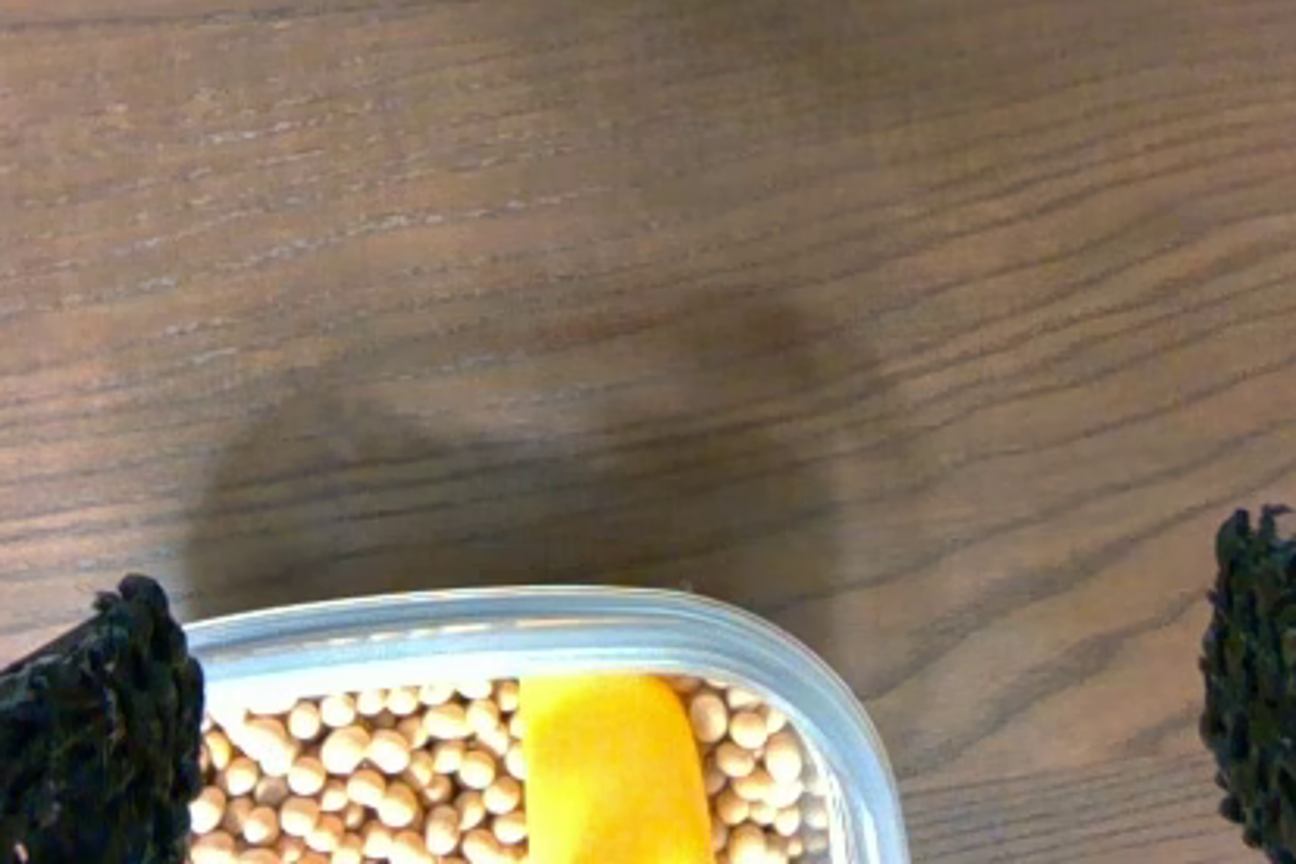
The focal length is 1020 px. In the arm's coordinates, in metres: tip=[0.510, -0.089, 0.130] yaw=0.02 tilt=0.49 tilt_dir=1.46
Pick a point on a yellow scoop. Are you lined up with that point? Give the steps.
Yellow scoop: pixel (612, 759)
Spot straight below the gripper: (631, 482)
Gap right in the image ≈ -0.005 m
Gap up in the image ≈ -0.038 m
Image right, in the arm's axes = (cos(yaw), sin(yaw)) = (cos(0.02), sin(0.02)) = (1.000, 0.020)
Image up, in the arm's axes = (-sin(yaw), cos(yaw)) = (-0.020, 1.000)
Move = gap right · image right + gap up · image up = -0.005 · (1.000, 0.020) + (-0.038) · (-0.020, 1.000) = (-0.004, -0.038) m
Target = tip + move = (0.510, -0.089) + (-0.004, -0.038) = (0.506, -0.127) m
Length of the move = √((-0.004)² + (-0.038)²) = 0.038 m
Lined up (within 0.02 m)? 0.038 ≥ 0.02, so no
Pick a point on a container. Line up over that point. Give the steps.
Container: pixel (280, 655)
Spot straight below the gripper: (631, 482)
Gap right in the image ≈ -0.056 m
Gap up in the image ≈ -0.018 m
Image right, in the arm's axes = (cos(yaw), sin(yaw)) = (cos(0.02), sin(0.02)) = (1.000, 0.020)
Image up, in the arm's axes = (-sin(yaw), cos(yaw)) = (-0.020, 1.000)
Move = gap right · image right + gap up · image up = -0.056 · (1.000, 0.020) + (-0.018) · (-0.020, 1.000) = (-0.056, -0.019) m
Target = tip + move = (0.510, -0.089) + (-0.056, -0.019) = (0.454, -0.108) m
Length of the move = √((-0.056)² + (-0.019)²) = 0.059 m
Lined up to begin with (within 0.02 m)? 0.059 ≥ 0.02, so no
